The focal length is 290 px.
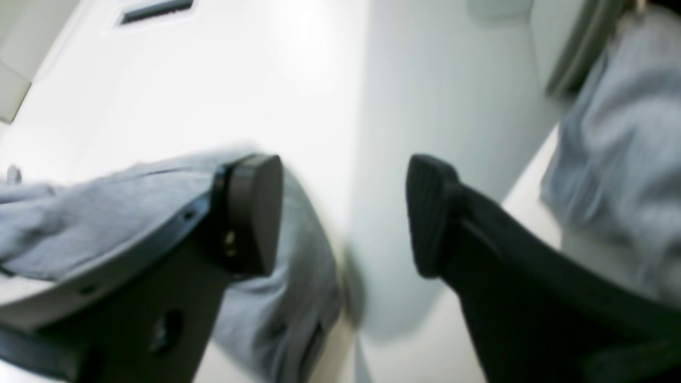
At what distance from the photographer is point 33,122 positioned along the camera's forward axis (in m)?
0.527

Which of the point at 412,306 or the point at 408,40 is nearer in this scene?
the point at 412,306

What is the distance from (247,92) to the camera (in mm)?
385

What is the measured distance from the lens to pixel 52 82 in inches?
22.28

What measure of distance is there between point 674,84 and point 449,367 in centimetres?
22.8

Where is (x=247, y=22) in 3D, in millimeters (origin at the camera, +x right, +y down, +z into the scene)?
(-144, -261, 448)

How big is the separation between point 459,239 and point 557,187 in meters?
0.210

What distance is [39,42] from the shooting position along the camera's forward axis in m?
0.606

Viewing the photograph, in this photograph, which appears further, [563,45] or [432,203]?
[563,45]

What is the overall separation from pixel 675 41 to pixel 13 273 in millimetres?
697

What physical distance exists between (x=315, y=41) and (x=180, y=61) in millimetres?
232

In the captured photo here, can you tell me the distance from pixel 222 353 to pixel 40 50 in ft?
2.556

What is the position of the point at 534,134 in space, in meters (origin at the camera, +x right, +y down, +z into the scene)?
(0.172, -0.051, 0.258)

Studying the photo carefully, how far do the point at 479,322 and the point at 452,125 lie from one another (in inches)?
9.62

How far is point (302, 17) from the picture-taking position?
41.4cm

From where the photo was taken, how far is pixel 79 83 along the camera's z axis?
1.737 feet

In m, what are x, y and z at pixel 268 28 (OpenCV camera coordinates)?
(-0.107, -0.240, 0.427)

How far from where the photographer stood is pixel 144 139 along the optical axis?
41.1cm

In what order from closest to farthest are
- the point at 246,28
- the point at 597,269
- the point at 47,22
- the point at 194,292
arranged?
the point at 194,292, the point at 597,269, the point at 246,28, the point at 47,22

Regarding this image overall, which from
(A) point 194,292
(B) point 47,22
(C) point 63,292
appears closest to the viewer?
(C) point 63,292

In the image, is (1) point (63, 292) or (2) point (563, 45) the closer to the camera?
(1) point (63, 292)

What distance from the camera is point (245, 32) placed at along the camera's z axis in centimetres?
44.0

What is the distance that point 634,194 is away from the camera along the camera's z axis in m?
0.163
